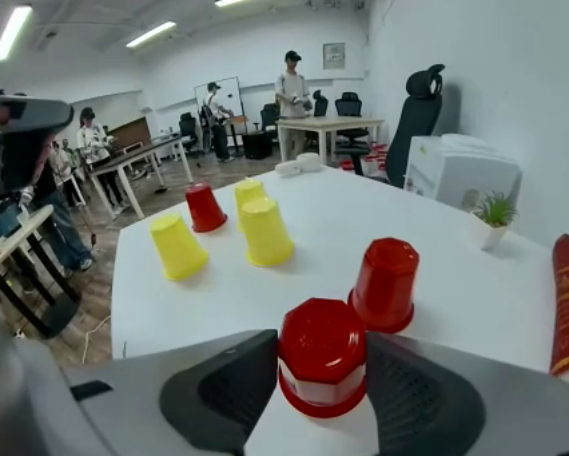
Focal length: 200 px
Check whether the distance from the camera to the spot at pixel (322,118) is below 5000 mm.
Yes.
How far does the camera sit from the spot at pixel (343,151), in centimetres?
132.6 cm.
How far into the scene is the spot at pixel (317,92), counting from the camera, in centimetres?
330.7 cm.
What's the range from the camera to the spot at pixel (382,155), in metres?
1.636 m.
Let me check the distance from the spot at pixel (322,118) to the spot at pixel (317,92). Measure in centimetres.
134.2 cm.
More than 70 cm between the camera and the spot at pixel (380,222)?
No.
